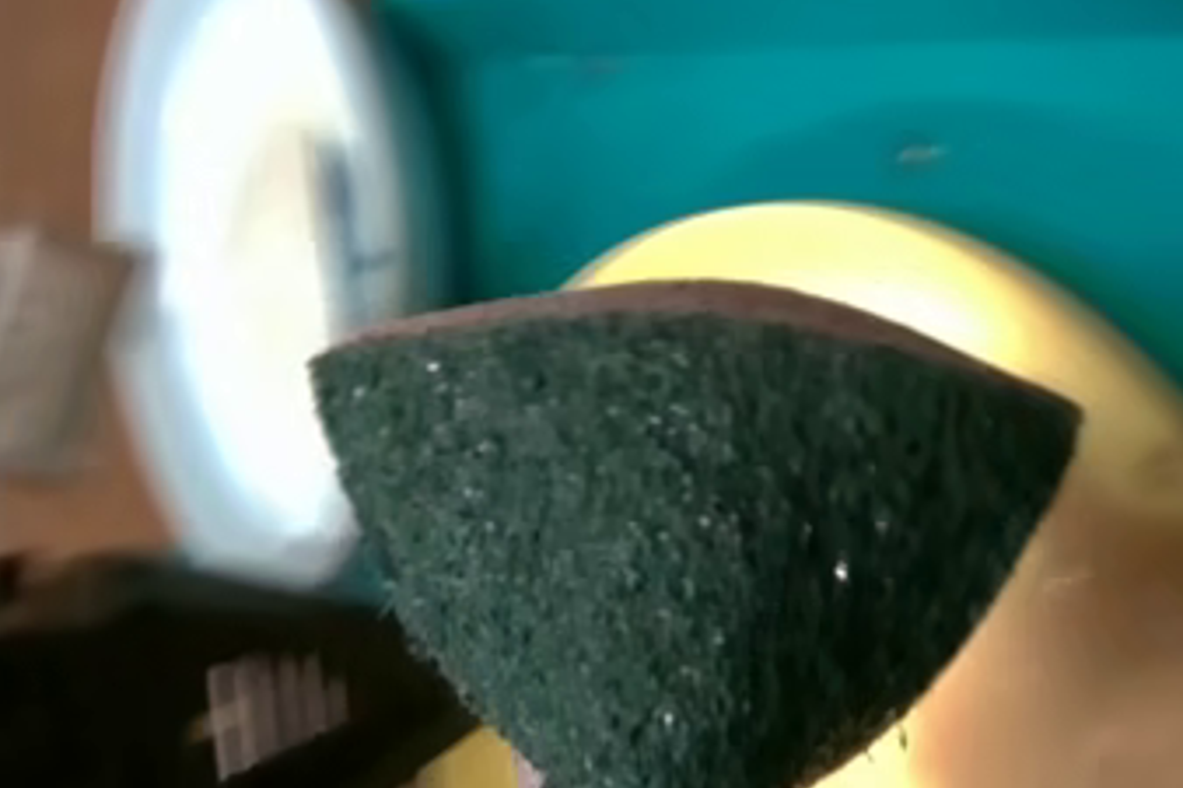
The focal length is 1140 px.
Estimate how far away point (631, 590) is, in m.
0.075
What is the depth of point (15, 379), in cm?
18.2
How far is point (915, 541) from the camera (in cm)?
7.8
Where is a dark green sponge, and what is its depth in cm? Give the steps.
Location: (701, 488)
Edges: (479, 306), (896, 717)
Size in the image = √((896 - 479)² + (717 - 306)²) = 585 px
Physical size ≈ 4.1 cm
Distance = focal length × physical size / size in the image = 1140 × 4.1 / 585 = 8.0 cm
